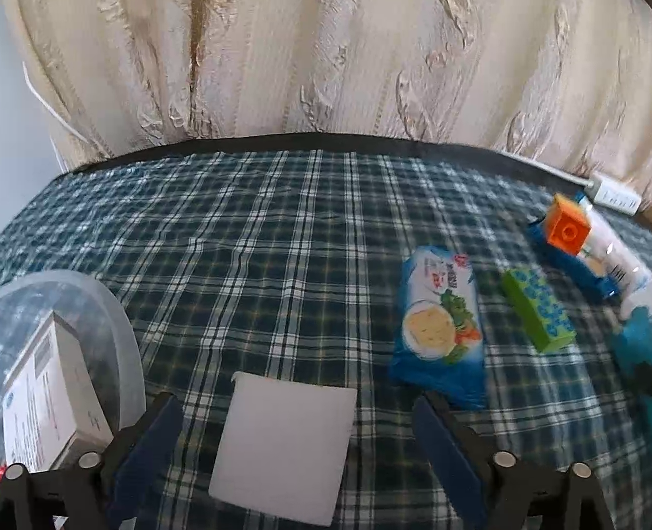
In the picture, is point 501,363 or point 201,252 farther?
point 201,252

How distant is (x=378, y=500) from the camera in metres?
0.096

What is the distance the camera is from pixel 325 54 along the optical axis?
29.1 cm

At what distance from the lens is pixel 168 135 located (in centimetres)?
35.6

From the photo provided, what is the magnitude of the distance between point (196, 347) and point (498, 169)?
40.3cm

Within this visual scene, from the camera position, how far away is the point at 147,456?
0.066 metres

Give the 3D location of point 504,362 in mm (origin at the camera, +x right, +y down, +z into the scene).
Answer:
(102, 51, 146)

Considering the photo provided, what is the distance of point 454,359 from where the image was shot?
0.410 ft

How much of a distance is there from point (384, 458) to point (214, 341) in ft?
0.336

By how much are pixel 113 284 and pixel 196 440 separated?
5.22 inches

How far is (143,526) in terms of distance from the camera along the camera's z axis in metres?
0.076

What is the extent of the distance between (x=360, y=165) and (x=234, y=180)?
0.132 metres

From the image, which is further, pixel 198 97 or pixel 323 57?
pixel 198 97

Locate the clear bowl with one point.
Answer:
(121, 319)

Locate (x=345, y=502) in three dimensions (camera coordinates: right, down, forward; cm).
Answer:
(1.0, 9.3, 9.5)

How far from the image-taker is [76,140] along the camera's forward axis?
0.321 m

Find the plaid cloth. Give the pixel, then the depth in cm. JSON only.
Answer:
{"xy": [247, 258], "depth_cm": 19.9}

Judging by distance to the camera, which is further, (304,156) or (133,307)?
(304,156)

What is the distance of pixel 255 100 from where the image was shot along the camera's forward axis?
34.5 cm
